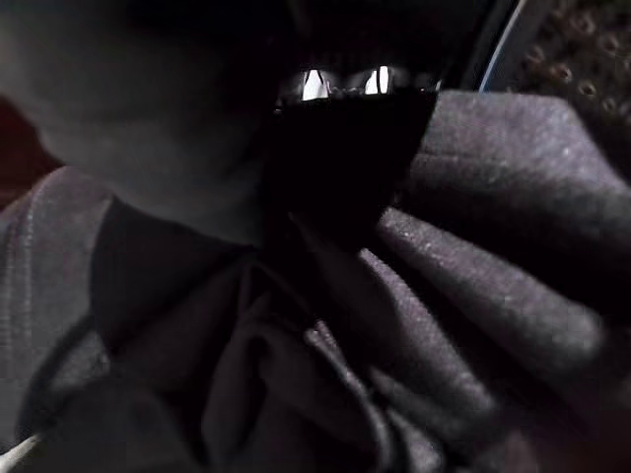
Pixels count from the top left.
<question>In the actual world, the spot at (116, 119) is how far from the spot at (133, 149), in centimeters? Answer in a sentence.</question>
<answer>The Euclidean distance from the spot at (116, 119) to the spot at (133, 149) measures 0.7 centimeters.</answer>
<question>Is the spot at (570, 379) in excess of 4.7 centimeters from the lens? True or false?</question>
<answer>True</answer>
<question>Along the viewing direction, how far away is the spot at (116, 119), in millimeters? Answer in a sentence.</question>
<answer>The estimated depth of the spot at (116, 119) from the camera is 55 millimeters.</answer>
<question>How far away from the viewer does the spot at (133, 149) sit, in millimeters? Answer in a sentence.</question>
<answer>The z-distance from the camera to the spot at (133, 149) is 61 millimeters.</answer>
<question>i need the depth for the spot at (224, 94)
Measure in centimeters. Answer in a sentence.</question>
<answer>The distance between the lens and the spot at (224, 94) is 5.8 centimeters.</answer>
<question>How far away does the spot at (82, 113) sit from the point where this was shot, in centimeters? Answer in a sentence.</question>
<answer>In camera coordinates, the spot at (82, 113) has a depth of 5.4 centimeters.</answer>
